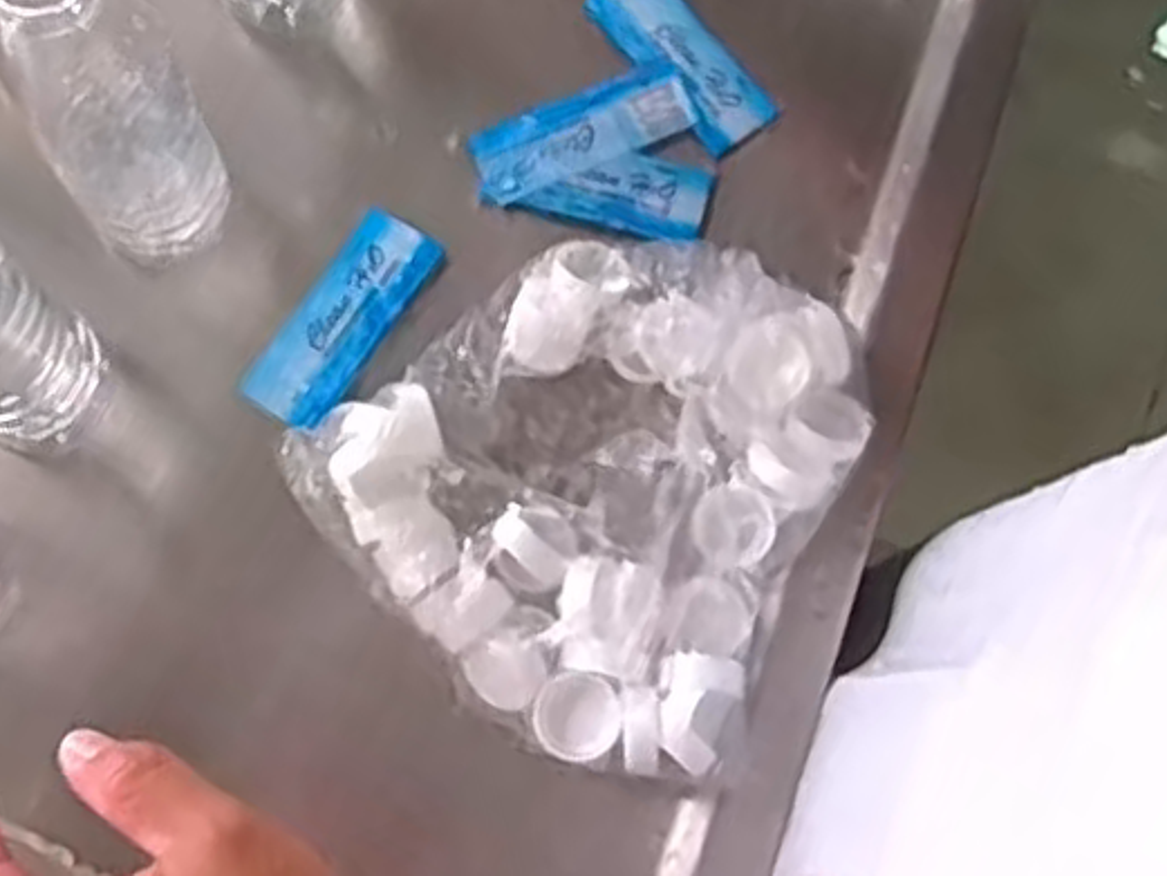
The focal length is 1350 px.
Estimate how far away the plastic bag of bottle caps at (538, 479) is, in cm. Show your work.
Opposite edges: (383, 384), (722, 776)
Physical size ≈ 19.7 cm
Apparent size = √((722 − 383)² + (776 − 384)²) = 518 px
Distance = focal length × physical size ÷ apparent size = 1350 × 19.7 ÷ 518 = 51.3 cm
